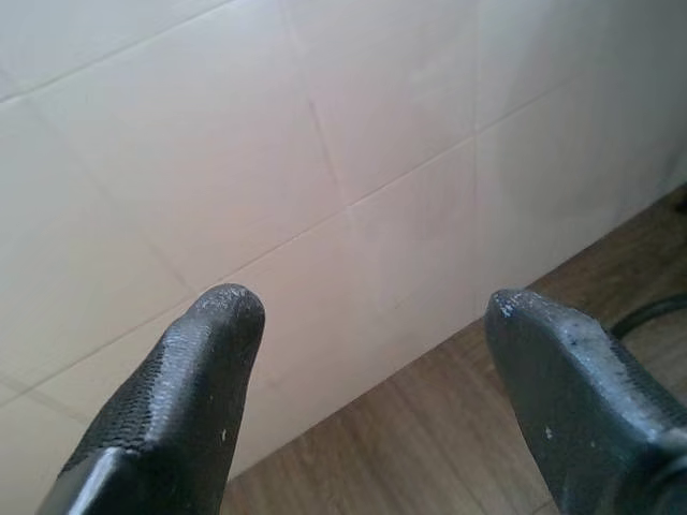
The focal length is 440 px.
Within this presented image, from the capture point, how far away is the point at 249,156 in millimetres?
407

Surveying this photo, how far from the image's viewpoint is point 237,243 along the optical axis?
46.5 cm

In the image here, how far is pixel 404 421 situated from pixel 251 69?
63.9cm

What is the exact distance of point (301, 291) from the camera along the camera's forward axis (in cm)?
56.2

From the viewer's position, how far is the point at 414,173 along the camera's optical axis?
530 millimetres

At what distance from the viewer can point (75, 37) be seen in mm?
288

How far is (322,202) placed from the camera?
487mm

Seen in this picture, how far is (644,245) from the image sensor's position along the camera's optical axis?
0.891m

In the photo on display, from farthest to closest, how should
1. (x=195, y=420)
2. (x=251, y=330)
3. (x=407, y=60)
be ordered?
(x=407, y=60), (x=251, y=330), (x=195, y=420)

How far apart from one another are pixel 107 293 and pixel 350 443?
20.46 inches

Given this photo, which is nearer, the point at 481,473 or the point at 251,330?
the point at 251,330

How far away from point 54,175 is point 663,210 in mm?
1081

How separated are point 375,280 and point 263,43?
0.363 m

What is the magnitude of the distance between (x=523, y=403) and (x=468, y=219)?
0.589 metres

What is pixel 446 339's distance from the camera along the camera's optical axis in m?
0.865

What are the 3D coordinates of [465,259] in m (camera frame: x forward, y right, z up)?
(0.722, 0.198, -0.004)

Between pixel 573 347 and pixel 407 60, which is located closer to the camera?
pixel 573 347

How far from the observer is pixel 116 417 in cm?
5.8

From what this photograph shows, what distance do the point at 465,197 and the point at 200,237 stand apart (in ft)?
1.196

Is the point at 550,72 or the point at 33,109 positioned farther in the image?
the point at 550,72

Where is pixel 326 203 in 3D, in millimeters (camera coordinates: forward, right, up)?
(490, -21, 60)

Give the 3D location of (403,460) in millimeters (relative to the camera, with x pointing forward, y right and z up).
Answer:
(733, 97, -345)

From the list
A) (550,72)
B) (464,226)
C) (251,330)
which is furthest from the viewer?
(464,226)
